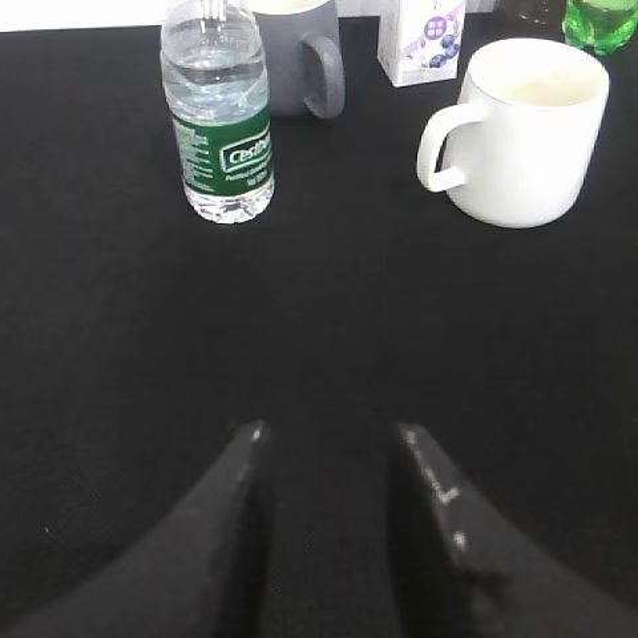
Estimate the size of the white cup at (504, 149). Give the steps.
Actual size ≈ 12.0 cm
Edges: (481, 221), (542, 38)
Size in pixels = √((542 - 481)² + (221 - 38)²) = 193 px
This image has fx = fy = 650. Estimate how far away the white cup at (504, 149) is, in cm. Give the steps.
Depth = focal length × actual size / size in pixels = 650 × 12.0 / 193 = 40.4 cm
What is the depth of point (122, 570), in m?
0.071
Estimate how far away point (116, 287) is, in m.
0.378
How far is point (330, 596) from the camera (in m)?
0.266
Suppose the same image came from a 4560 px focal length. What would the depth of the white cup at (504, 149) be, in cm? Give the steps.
Depth = focal length × actual size / size in pixels = 4560 × 12.0 / 193 = 283.5 cm
